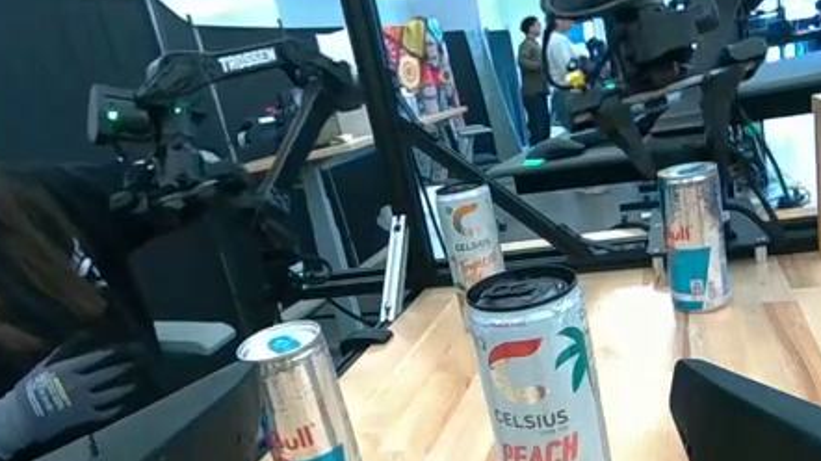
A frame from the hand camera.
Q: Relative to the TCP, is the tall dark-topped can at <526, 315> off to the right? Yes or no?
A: Yes.
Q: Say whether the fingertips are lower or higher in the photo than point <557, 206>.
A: Lower.
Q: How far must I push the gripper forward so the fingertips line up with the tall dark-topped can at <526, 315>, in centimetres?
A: Approximately 15.0 cm.
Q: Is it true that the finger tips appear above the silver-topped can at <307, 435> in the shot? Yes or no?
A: Yes.
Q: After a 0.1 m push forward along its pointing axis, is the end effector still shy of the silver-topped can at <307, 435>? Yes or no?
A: Yes.
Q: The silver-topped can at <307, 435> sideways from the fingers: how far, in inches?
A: 3.0 in to the left.
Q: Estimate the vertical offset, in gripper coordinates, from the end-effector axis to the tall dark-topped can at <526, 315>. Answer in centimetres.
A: 5.5 cm down.
